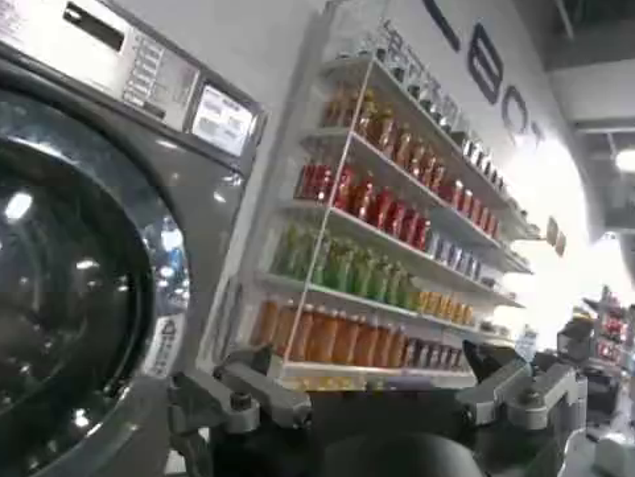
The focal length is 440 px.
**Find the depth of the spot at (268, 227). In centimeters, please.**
About 209.5 centimeters.

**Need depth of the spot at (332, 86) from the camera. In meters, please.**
About 2.108 meters.

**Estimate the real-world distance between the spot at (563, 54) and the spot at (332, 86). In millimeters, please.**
About 3495 millimeters.

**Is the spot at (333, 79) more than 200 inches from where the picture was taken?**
No.

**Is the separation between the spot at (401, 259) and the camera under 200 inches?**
Yes.

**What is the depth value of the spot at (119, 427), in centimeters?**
About 68.8 centimeters.

